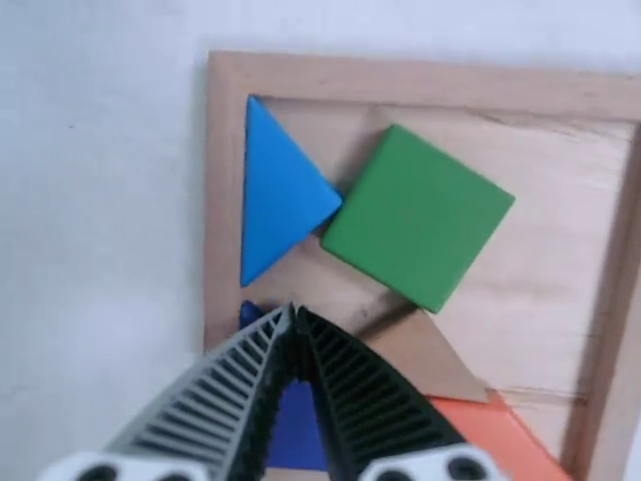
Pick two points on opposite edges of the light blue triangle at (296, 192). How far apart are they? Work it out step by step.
True size ≈ 2.4 cm
Opposite edges: (244, 191), (340, 194)
Size in pixels = √((340 − 244)² + (194 − 191)²) = 96 px
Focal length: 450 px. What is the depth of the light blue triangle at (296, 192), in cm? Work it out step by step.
Depth = focal length × true size / size in pixels = 450 × 2.4 / 96 = 11.2 cm
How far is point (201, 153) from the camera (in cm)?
11.6
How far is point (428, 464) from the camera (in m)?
0.072
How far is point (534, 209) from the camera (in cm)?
11.6
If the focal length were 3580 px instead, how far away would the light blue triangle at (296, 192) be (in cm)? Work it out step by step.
Depth = focal length × true size / size in pixels = 3580 × 2.4 / 96 = 89.5 cm
